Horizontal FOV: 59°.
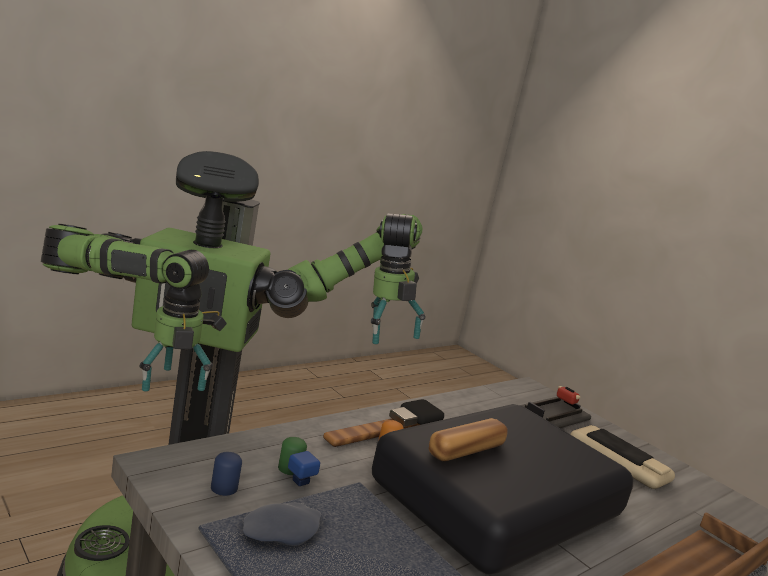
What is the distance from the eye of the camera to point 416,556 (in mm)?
1207

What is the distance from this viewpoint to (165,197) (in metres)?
2.96

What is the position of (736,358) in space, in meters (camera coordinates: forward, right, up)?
(3.275, 1.712, -0.342)

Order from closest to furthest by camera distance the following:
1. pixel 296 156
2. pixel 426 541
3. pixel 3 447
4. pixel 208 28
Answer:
pixel 426 541
pixel 3 447
pixel 208 28
pixel 296 156

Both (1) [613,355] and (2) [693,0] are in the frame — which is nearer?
(2) [693,0]

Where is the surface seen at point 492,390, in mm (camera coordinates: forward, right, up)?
(2037, 328, -310)

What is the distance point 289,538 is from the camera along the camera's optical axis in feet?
3.79

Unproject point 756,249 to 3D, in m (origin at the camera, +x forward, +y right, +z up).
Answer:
(3.193, 1.764, 0.182)

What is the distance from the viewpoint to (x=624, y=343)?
3715 mm

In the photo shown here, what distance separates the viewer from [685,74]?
3.42 m

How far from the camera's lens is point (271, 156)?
3230 millimetres

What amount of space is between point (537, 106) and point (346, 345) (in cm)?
185.2

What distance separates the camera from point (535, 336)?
13.650 ft

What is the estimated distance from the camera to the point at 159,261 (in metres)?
1.20

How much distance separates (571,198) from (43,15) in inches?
110.56

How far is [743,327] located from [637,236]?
27.99 inches

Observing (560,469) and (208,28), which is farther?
(208,28)

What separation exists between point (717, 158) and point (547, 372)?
1.54 meters

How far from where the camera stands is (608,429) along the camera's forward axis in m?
1.94

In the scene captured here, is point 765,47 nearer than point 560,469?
No

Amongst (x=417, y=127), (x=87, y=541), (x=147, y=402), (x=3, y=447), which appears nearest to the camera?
(x=87, y=541)

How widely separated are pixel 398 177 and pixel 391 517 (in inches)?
106.51

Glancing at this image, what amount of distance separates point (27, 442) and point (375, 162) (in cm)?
211.9
